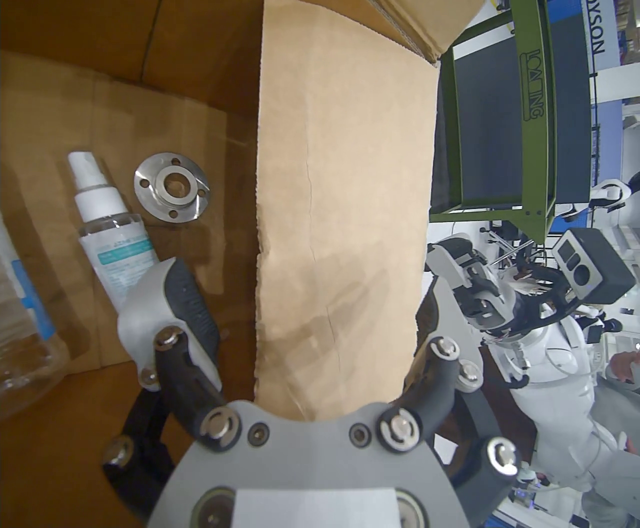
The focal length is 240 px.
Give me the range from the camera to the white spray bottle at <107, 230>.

14.5 cm

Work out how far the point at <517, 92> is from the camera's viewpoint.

86.1 cm

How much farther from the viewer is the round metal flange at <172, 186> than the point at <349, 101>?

6.1 cm

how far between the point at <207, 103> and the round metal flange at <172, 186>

8.3 cm

